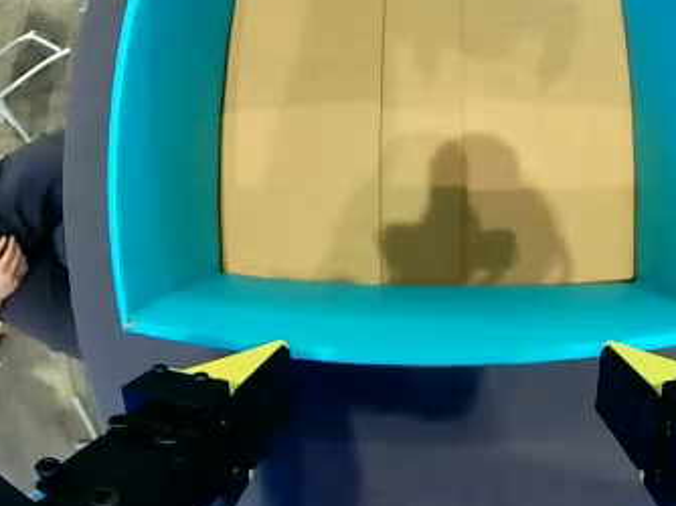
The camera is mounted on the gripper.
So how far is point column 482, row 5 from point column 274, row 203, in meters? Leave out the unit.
0.242

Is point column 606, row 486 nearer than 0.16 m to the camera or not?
No.

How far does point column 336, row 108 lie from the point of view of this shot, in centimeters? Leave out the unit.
33.6

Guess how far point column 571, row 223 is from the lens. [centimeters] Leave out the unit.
30.2

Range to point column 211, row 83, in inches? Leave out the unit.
13.4

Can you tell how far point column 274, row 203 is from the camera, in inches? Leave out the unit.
14.2

